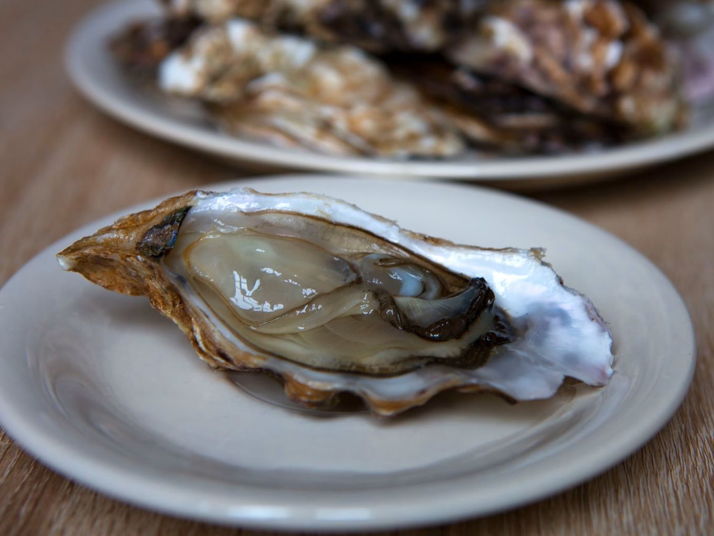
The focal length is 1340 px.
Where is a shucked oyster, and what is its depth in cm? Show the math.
Pixel: (347, 302)
Endpoints: (66, 249), (610, 354)
Apparent size = sqrt((610 - 66)^2 + (354 - 249)^2) = 554 px
Actual size ≈ 12.4 cm
Depth = focal length * actual size / apparent size = 1340 * 12.4 / 554 = 30.0 cm
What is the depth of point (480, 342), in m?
0.29
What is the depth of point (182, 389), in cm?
30.0
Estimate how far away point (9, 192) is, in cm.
41.6
